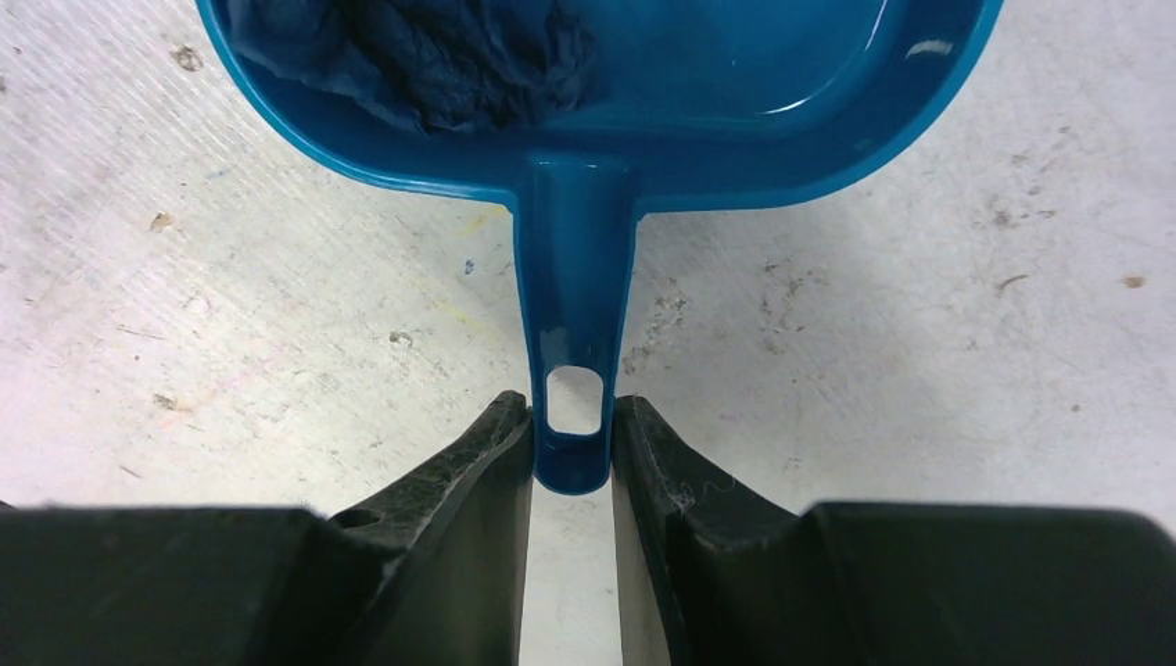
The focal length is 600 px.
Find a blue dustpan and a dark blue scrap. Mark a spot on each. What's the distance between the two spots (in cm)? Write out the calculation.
Blue dustpan: at (770, 96), depth ≈ 11.0 cm
Dark blue scrap: at (451, 65), depth ≈ 10.5 cm
Offset in the image plane ≈ 5.7 cm
Depth offset = 11.0 − 10.5 = 0.5 cm
Straight-line distance = √(offset in the image plane² + depth offset²) = √(5.7² + 0.5²) = 5.7 cm
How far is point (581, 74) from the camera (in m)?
0.109
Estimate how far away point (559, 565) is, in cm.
22.8
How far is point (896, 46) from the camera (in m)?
0.100
